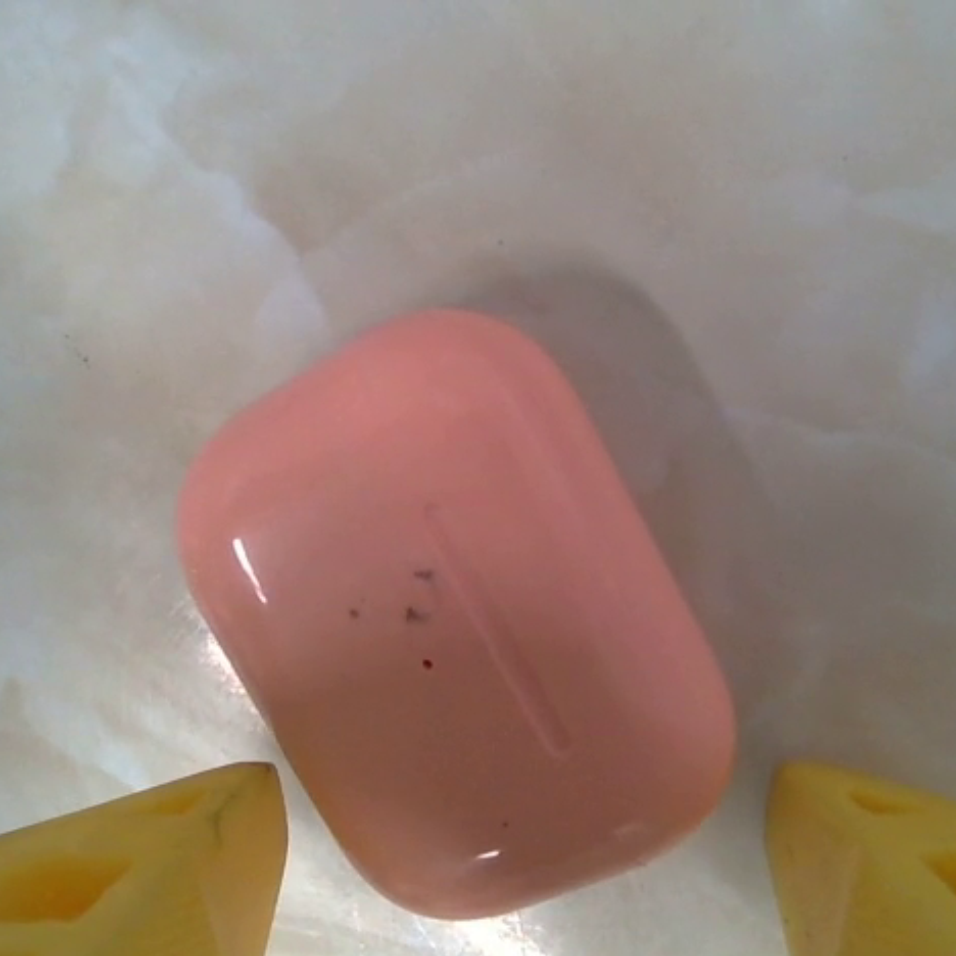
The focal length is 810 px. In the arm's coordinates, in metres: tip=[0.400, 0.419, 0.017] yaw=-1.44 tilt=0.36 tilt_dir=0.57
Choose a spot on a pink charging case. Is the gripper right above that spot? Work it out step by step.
Pink charging case: at (450, 615)
Spot straight below the gripper: (526, 802)
Error right in the picture ≈ -0.003 m
Error up in the picture ≈ 0.028 m
Picture right, in the arm's axes = (cos(yaw), sin(yaw)) = (cos(-1.44), sin(-1.44)) = (0.130, -0.991)
Picture up, in the arm's axes = (-sin(yaw), cos(yaw)) = (0.991, 0.130)
Move = error right × picture right + error up × picture up = -0.003 × (0.130, -0.991) + 0.028 × (0.991, 0.130) = (0.027, 0.007) m
Goal = tip + move = (0.400, 0.419) + (0.027, 0.007) = (0.427, 0.426) m
Length of the move = √(0.027² + 0.007²) = 0.028 m
Lined up (within 0.02 m)? 0.028 ≥ 0.02, so no
